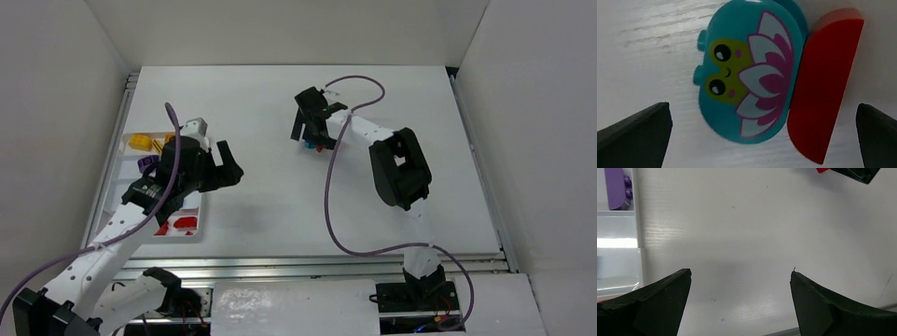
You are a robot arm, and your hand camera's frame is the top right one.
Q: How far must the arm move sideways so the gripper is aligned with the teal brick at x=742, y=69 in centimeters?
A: Close to 0.7 cm left.
